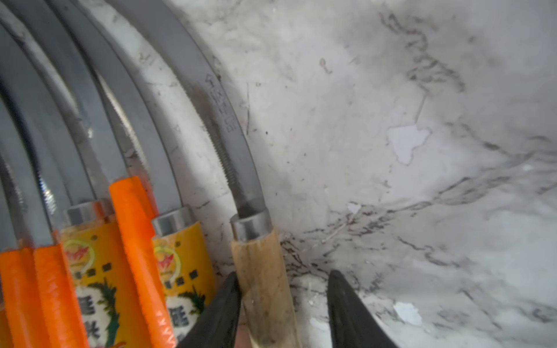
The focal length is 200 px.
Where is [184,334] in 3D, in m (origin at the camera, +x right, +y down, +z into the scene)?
(-0.041, 0.065, 0.083)

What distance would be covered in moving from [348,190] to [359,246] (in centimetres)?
2.7

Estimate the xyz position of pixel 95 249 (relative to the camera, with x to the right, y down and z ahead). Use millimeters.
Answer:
(-87, 34, 92)

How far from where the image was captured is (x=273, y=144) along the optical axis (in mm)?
88

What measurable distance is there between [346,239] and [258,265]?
0.140 ft

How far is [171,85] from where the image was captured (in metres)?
0.088

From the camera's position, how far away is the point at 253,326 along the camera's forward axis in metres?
0.082

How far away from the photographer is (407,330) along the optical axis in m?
0.098

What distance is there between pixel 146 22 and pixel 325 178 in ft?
0.325

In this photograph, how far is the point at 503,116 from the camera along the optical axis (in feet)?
0.247

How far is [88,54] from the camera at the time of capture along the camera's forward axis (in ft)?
0.280

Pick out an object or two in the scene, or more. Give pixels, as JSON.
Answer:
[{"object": "outermost sickle", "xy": [244, 186]}]

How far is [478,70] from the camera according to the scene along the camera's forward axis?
0.074 meters

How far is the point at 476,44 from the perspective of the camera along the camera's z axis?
0.236 feet

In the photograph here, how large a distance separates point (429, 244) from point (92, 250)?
15.6cm
